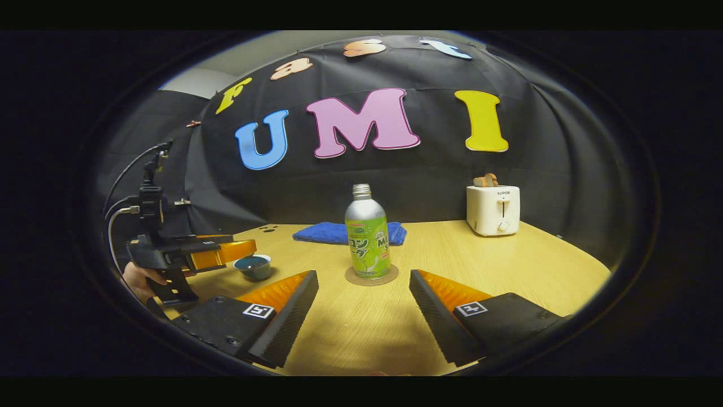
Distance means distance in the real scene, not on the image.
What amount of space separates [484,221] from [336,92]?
687 millimetres

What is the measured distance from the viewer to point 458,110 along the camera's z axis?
0.39m

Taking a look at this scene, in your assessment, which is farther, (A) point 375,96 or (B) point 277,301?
(A) point 375,96

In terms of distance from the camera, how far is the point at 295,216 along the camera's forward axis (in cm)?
69.6

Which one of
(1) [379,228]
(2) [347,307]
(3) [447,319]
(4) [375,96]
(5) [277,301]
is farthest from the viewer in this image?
(4) [375,96]

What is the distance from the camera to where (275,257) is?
37.9cm

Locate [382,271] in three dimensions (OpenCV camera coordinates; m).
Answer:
(0.035, 0.103, 0.275)

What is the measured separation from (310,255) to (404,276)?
233 millimetres

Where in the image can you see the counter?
[508,265]

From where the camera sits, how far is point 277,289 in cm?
10.2

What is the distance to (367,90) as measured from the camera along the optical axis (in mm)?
425

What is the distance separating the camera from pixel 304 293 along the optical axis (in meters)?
0.10

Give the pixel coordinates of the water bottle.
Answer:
(367, 233)

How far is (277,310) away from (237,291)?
250 millimetres

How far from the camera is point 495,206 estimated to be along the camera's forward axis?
0.34 meters

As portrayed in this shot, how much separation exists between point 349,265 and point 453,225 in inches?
15.08

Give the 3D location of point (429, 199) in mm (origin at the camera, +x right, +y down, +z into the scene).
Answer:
(235, -68, 560)

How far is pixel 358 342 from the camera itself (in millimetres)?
134

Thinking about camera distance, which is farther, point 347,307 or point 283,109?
point 283,109
